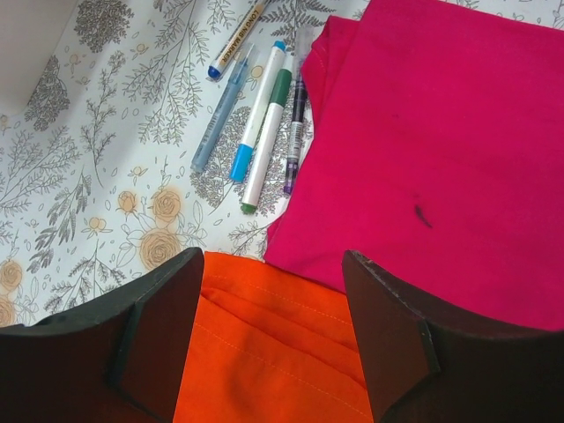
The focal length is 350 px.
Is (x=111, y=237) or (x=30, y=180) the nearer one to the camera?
(x=111, y=237)

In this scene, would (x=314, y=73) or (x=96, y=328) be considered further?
(x=314, y=73)

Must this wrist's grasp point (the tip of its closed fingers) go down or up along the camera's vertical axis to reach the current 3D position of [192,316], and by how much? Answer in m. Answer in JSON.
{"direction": "down", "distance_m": 0.022}

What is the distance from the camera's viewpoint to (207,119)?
30.6cm

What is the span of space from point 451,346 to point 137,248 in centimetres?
29.5

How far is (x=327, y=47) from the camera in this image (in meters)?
0.27

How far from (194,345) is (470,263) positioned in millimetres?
206

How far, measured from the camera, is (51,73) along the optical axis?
34.0cm

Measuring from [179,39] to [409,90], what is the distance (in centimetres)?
21.0

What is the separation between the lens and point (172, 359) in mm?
109

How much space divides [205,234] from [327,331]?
0.13 m

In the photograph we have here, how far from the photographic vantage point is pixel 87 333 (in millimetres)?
61

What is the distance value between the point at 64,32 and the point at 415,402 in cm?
42.2

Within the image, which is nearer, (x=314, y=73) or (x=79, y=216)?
(x=314, y=73)

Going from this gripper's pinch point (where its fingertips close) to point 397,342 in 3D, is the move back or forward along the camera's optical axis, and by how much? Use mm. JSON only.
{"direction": "back", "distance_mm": 64}

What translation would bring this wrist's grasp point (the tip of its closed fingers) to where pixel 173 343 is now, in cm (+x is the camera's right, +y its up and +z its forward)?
(-3.1, -2.3, -4.0)

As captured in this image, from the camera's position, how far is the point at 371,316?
108mm

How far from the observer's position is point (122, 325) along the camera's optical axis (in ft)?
0.24

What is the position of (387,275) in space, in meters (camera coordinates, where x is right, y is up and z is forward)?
(0.036, -0.019, 0.110)

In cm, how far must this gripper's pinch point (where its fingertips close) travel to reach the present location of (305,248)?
11.3

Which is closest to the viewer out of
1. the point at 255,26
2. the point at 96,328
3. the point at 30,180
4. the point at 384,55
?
the point at 96,328

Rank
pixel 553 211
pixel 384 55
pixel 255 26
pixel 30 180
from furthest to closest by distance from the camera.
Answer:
pixel 30 180
pixel 255 26
pixel 384 55
pixel 553 211

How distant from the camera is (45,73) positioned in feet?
1.12

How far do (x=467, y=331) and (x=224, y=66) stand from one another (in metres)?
0.29

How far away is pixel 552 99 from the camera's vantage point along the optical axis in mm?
243

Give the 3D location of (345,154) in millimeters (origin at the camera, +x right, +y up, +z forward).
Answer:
(53, 46, 262)

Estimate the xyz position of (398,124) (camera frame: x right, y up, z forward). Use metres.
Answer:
(0.092, 0.067, 0.257)
